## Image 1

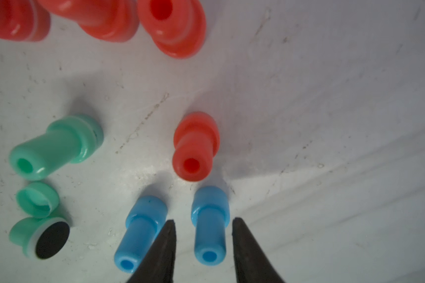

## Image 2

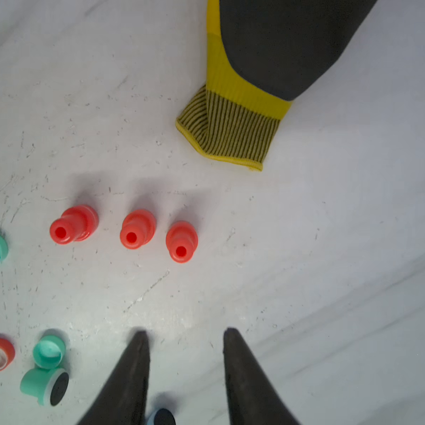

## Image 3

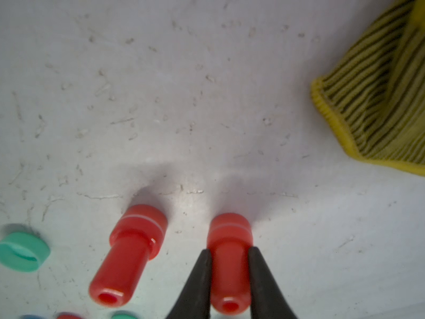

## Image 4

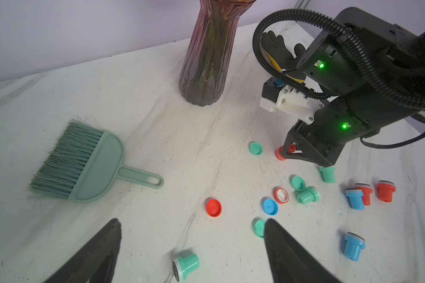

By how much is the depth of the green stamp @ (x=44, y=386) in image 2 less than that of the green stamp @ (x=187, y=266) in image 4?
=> 0.036 m
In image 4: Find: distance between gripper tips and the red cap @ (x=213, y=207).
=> 0.217 m
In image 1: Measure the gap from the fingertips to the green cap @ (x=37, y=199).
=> 0.134 m
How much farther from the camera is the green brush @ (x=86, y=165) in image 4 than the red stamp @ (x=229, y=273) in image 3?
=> 0.209 m
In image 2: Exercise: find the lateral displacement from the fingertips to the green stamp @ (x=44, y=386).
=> Left 0.120 m
